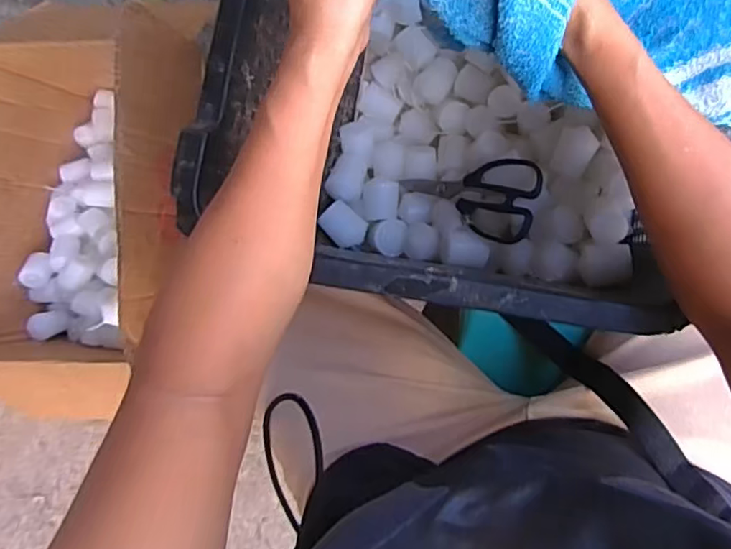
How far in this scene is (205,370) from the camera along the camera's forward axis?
0.34 meters

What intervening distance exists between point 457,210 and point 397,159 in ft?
0.35

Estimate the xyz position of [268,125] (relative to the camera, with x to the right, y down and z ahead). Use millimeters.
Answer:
(-52, -85, 325)

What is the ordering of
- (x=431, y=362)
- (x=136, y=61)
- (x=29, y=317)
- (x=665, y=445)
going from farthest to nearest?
(x=29, y=317) > (x=136, y=61) > (x=431, y=362) > (x=665, y=445)

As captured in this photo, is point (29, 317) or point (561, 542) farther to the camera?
point (29, 317)

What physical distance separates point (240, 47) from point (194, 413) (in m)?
0.25

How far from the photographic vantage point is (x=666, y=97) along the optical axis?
0.27 meters

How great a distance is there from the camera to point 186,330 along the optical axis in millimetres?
340

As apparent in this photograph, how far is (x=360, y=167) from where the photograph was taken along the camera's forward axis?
24.86 inches

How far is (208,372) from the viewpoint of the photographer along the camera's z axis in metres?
0.34

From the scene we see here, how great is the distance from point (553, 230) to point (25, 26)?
0.85 meters

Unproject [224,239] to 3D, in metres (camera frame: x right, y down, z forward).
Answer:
(-0.075, -0.022, 0.339)

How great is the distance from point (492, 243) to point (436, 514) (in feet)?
1.02

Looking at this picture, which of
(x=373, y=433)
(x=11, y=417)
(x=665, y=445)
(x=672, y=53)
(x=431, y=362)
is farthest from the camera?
(x=11, y=417)

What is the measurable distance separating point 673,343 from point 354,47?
332 millimetres

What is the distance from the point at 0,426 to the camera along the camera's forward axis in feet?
4.14

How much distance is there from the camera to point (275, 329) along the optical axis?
1.209 feet

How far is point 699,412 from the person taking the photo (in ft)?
1.33

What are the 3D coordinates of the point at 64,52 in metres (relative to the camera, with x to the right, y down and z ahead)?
(-0.452, -0.351, 0.950)

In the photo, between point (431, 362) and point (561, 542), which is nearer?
point (561, 542)

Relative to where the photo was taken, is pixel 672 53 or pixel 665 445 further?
pixel 665 445

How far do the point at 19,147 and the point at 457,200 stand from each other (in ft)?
2.35

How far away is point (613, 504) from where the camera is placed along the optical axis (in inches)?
10.08
